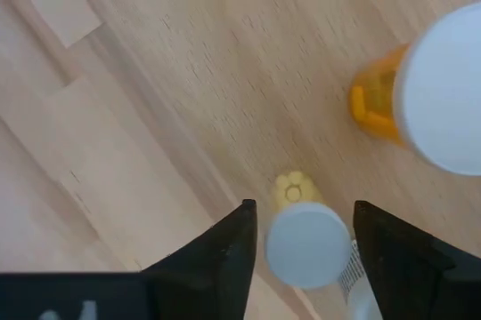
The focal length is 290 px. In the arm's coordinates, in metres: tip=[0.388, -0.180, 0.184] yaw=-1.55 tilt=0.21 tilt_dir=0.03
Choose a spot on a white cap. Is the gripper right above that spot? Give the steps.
White cap: at (308, 245)
Spot straight below the gripper: (310, 209)
Gap right in the picture ≈ -0.002 m
Gap up in the picture ≈ -0.004 m
Picture right, in the arm's axes = (cos(yaw), sin(yaw)) = (cos(-1.55), sin(-1.55)) = (0.021, -1.000)
Picture up, in the arm's axes = (-sin(yaw), cos(yaw)) = (1.000, 0.021)
Move = gap right × picture right + gap up × picture up = -0.002 × (0.021, -1.000) + (-0.004) × (1.000, 0.021) = (-0.004, 0.002) m
Goal = tip + move = (0.388, -0.180) + (-0.004, 0.002) = (0.384, -0.178) m
Length of the move = √((-0.004)² + 0.002²) = 0.004 m
Lined up (within 0.02 m)? 0.004 < 0.02, so yes
